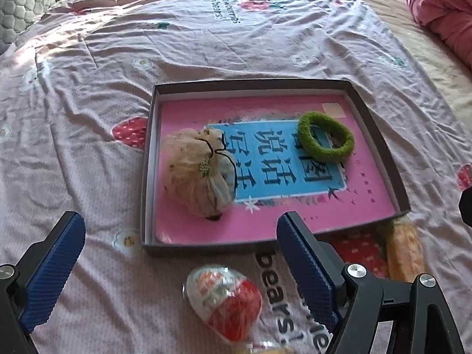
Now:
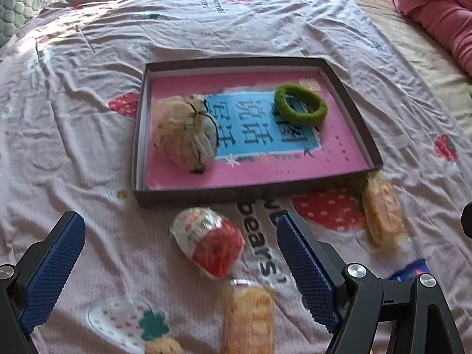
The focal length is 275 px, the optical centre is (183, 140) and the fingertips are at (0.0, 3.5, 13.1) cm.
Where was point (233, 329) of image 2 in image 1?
out of view
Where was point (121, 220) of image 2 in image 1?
[129, 272]
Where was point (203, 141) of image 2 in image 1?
[220, 185]
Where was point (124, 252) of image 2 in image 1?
[133, 307]
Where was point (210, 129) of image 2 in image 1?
[227, 169]
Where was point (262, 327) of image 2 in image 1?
out of view
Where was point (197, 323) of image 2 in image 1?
out of view
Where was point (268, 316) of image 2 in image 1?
out of view
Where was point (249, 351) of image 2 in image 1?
out of view
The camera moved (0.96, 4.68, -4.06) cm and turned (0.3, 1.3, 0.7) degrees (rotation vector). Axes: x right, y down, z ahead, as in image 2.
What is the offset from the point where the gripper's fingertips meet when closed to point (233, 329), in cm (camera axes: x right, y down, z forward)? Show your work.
In image 1: out of view, so can't triangulate
Estimated depth ≈ 18.5 cm
Right of the camera ≈ 4.1 cm
Down from the camera ≈ 15.6 cm
Offset = (right, down, depth) - fingertips = (4.1, 15.6, 18.5) - (0.0, 3.5, 13.1) = (4.1, 12.1, 5.4) cm
Between the fingers? no
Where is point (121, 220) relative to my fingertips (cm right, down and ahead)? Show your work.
In image 1: (129, 272)
Lens distortion: too large to triangulate
Estimated depth ≈ 29.0 cm
Right of the camera ≈ -6.9 cm
Down from the camera ≈ 8.9 cm
Offset = (right, down, depth) - fingertips = (-6.9, 8.9, 29.0) - (0.0, 3.5, 13.1) = (-6.9, 5.4, 15.9) cm
Between the fingers? no
